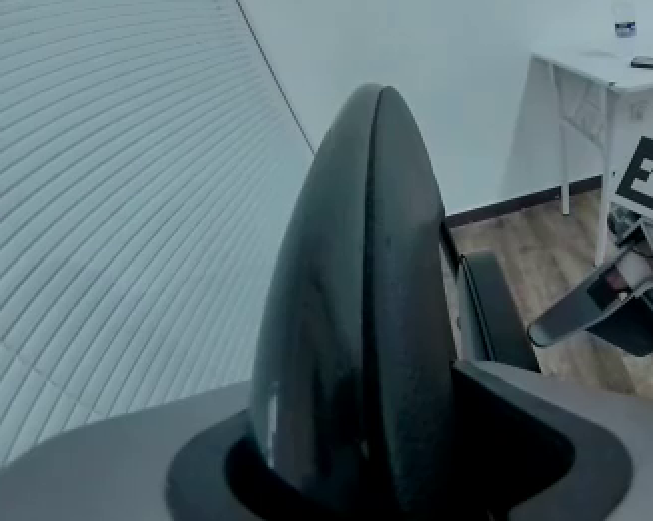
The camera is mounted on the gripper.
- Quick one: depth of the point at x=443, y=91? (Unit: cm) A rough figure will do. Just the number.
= 102
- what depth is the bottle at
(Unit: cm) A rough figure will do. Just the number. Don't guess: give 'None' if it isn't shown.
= 43
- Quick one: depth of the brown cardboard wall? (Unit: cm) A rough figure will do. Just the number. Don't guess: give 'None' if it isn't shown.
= None
